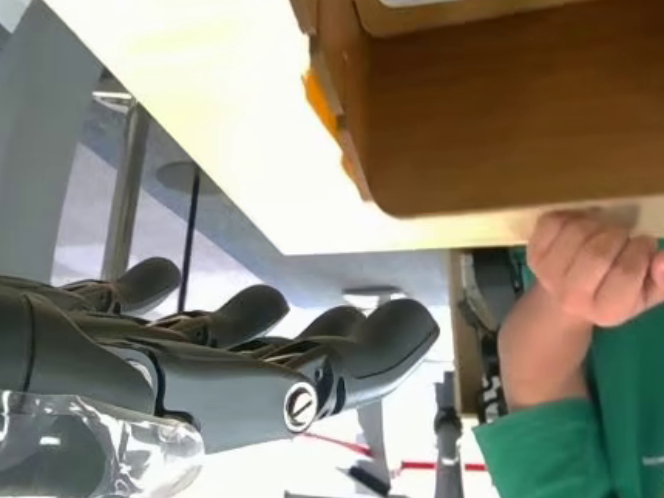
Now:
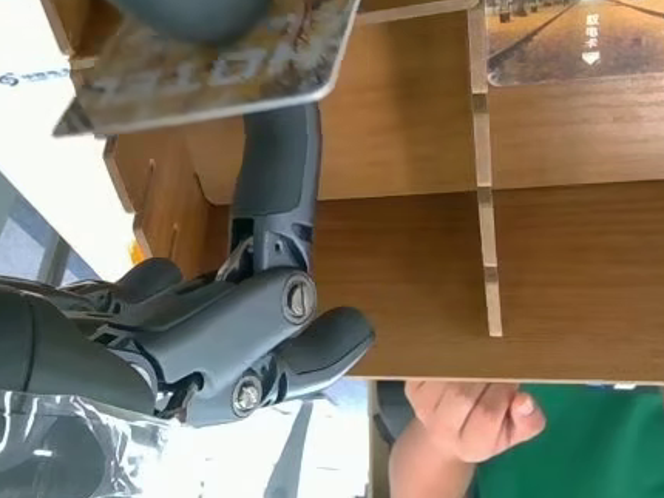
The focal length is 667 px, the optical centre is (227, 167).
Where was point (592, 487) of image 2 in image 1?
out of view
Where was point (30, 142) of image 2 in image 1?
[129, 19]
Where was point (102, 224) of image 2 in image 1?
[206, 107]
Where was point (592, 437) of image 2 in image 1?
out of view
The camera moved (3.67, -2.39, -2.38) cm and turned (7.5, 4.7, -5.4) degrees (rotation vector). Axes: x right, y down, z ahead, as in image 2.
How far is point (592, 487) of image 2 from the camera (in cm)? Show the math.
In image 1: out of view, so can't triangulate
Estimated depth: about 71.7 cm
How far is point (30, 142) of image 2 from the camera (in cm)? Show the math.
In image 1: (129, 19)
Lens distortion: small
Corrected for the turn = (129, 19) rotated by (-7.5, -4.7, 5.4) degrees = (85, 96)
Disparity in x = 85 - 30 = 55 px
Pixels from centre = 85 - 227 = -142 px
Depth = (focal length * move right - pixels from centre * move ahead) / disparity = (667 * 3.67 - (-142) * (-2.38)) / 55 = (2447.89 - 337.96) / 55 = 2109.93 / 55 = 38.4 cm
